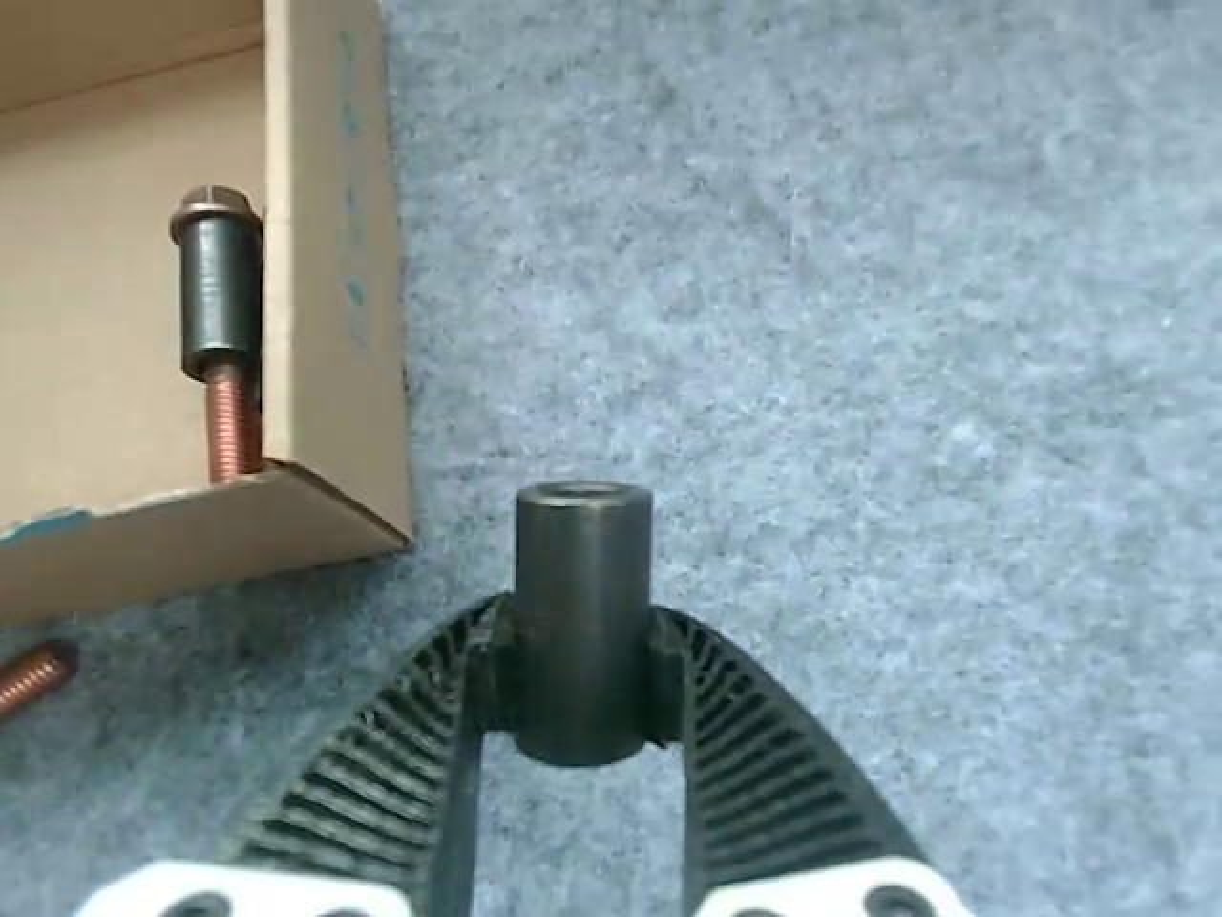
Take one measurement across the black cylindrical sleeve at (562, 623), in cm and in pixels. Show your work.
True span ≈ 1.8 cm
Opposite edges: (511, 623), (650, 625)
Span in pixels = √((650 - 511)² + (625 - 623)²) = 139 px
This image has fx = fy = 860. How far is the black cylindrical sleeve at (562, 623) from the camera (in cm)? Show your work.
Depth = focal length × true span / span in pixels = 860 × 1.8 / 139 = 11.1 cm
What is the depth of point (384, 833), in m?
0.081
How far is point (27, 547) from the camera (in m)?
0.142
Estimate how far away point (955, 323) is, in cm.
17.6
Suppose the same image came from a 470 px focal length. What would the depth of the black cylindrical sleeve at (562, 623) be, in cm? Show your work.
Depth = focal length × true span / span in pixels = 470 × 1.8 / 139 = 6.1 cm
